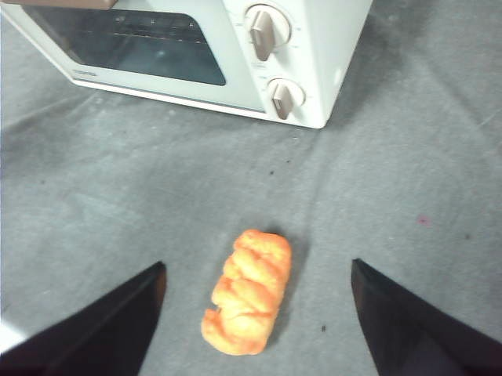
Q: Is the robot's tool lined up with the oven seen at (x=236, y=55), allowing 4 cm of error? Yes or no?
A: No.
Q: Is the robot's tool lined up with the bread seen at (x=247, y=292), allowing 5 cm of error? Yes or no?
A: No.
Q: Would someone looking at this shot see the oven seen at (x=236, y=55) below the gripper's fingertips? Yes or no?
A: No.
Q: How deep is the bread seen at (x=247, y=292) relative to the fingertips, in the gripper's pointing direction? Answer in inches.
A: Around 5.4 in.
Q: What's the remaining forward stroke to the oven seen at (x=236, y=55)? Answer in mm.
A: Around 229 mm.
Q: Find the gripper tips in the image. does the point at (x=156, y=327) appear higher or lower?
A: Lower.
